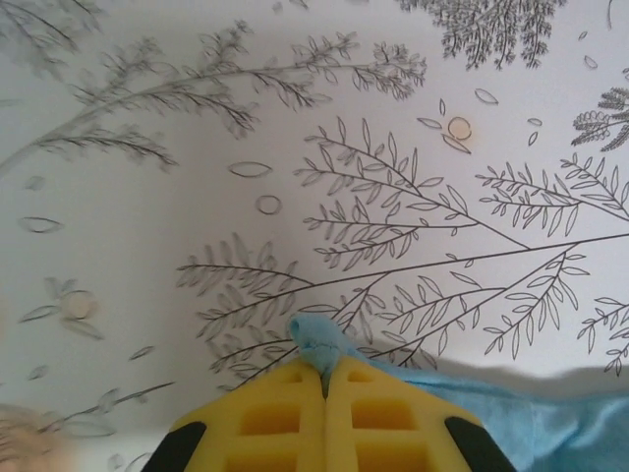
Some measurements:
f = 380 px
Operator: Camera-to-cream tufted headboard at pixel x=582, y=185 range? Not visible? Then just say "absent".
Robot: absent
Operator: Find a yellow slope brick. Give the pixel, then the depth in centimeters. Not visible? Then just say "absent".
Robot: absent
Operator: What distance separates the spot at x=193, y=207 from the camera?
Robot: 10.4 centimeters
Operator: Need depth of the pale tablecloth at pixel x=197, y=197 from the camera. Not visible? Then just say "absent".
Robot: 10.4 centimeters
